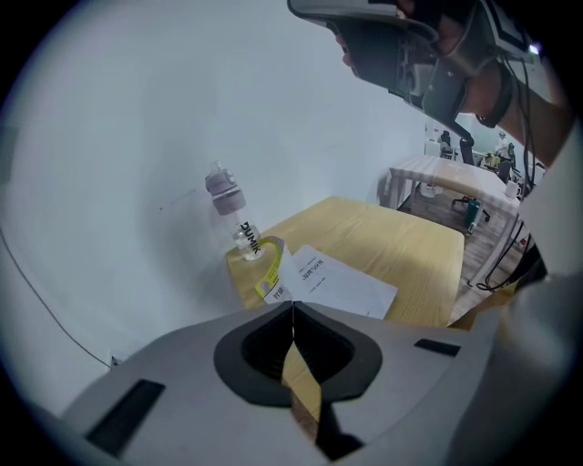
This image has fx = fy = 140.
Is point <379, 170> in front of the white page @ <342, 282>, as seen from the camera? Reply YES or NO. NO
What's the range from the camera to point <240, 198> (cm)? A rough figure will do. approx. 36 cm
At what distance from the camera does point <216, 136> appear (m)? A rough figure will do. approx. 0.36 m
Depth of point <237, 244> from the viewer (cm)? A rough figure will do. approx. 41 cm
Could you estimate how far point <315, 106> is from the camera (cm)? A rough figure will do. approx. 49 cm
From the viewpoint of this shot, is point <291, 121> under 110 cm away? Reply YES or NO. YES
